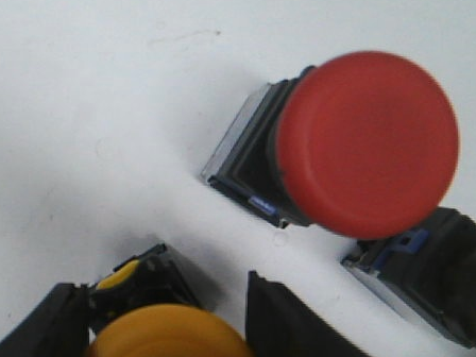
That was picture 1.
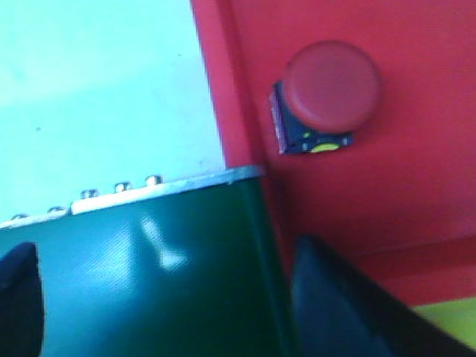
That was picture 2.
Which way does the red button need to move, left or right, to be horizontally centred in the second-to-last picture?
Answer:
left
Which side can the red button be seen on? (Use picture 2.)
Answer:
right
